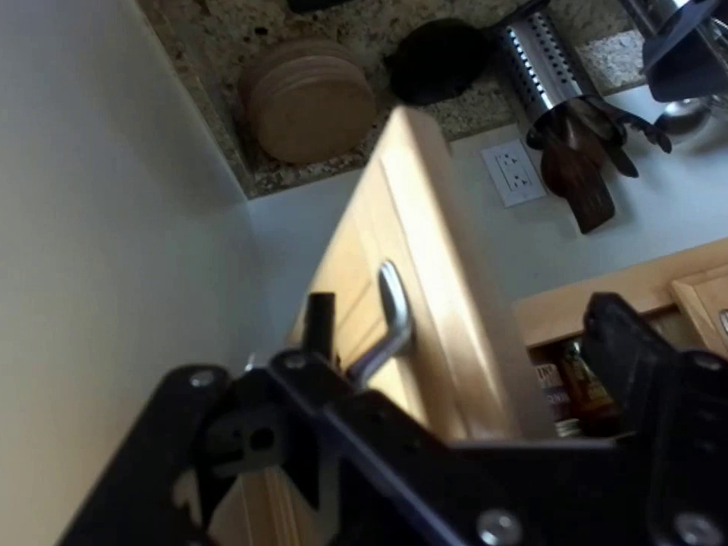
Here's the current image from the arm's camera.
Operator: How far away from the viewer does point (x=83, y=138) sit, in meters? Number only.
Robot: 0.339
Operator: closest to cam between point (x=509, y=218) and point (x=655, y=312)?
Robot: point (x=655, y=312)
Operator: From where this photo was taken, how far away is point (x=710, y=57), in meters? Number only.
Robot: 0.650
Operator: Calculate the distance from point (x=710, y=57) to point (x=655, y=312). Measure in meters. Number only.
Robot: 0.375
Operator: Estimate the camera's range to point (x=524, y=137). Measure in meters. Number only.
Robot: 0.828
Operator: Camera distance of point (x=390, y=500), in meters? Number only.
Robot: 0.081
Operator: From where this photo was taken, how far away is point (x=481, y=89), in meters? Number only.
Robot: 0.921
